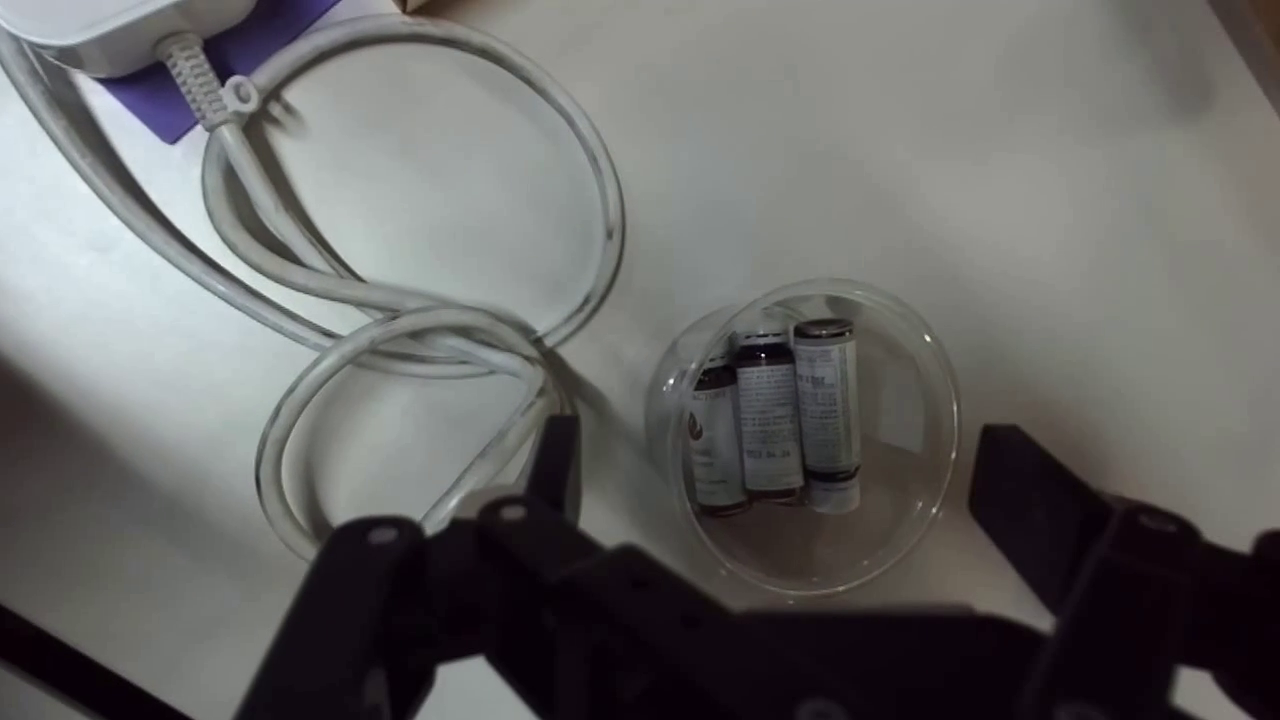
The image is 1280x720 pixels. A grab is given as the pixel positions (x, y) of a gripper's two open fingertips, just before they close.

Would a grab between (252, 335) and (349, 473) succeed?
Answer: Yes

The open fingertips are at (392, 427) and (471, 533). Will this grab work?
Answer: Yes

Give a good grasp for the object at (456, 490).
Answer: [[401, 457], [449, 520]]

